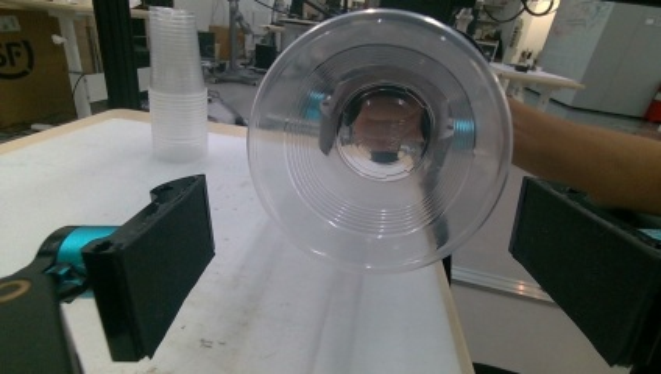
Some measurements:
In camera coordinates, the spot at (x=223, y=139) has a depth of 54.5 centimeters.
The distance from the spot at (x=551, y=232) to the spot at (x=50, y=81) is 266.1 centimeters.
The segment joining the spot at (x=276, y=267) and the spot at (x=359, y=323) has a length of 8.5 centimeters.
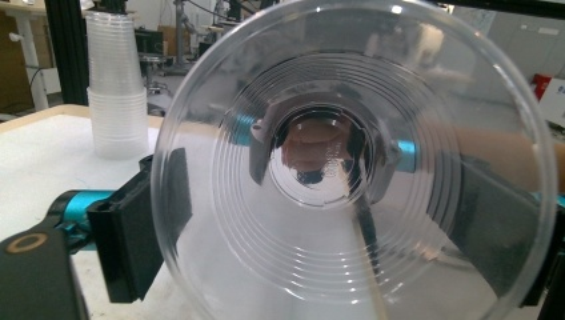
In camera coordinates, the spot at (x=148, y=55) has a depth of 268.9 centimeters.
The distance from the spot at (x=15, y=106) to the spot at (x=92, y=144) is 215.4 centimeters.
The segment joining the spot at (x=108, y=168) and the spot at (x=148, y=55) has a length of 271.9 centimeters.
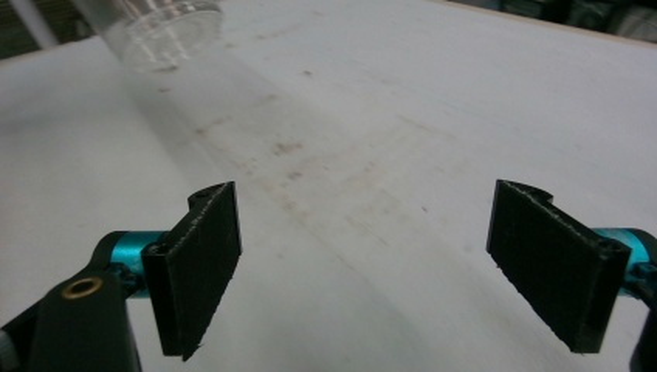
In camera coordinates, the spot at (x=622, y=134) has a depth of 22.3 centimeters.
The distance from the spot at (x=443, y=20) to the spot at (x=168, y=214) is 37.1 centimeters.
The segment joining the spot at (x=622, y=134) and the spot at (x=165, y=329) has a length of 28.5 centimeters.
